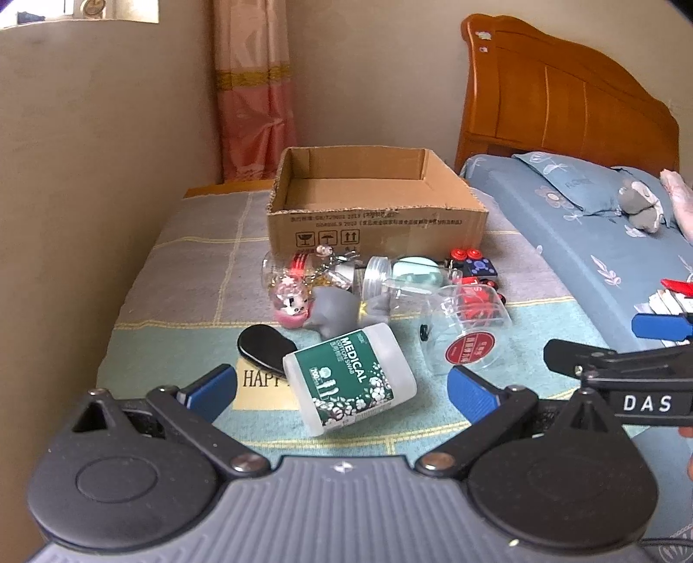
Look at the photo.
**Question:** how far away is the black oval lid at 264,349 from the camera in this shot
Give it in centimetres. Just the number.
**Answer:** 27.4

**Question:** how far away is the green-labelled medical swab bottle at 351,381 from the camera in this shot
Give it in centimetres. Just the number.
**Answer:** 21.7

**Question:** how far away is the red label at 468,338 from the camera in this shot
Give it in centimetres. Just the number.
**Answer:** 23.9

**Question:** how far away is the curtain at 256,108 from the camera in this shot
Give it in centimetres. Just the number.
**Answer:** 82.1

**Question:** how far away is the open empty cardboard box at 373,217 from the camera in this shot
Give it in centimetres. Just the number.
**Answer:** 33.2

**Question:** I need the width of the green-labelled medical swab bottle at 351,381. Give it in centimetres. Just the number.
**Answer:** 8.4

